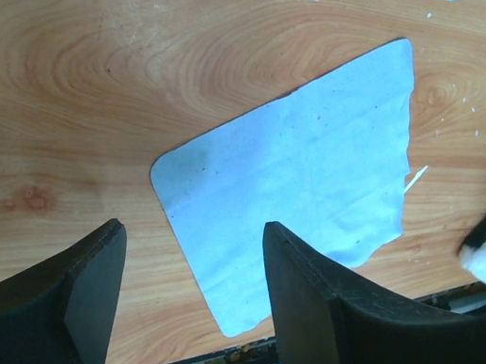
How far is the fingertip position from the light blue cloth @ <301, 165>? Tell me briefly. From the fingertips, the distance to the light blue cloth @ <301, 165> comes to 71 mm.
